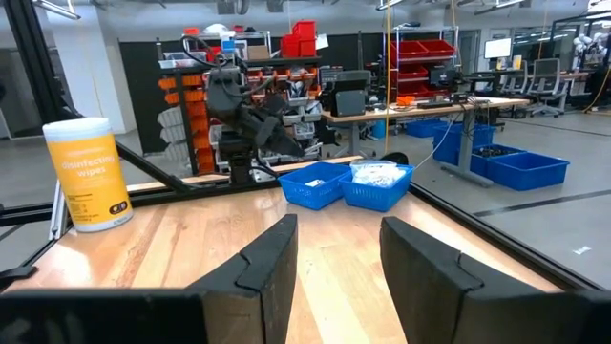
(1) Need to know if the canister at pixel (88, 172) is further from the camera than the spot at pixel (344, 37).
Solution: Nope.
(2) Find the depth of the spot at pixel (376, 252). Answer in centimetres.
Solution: 47.4cm.
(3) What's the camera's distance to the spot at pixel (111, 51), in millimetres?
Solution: 4689mm.
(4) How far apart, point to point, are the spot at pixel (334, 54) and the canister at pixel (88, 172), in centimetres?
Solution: 479.6cm.
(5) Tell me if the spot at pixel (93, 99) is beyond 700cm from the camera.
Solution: Nope.
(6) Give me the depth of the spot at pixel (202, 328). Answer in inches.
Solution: 1.4in.
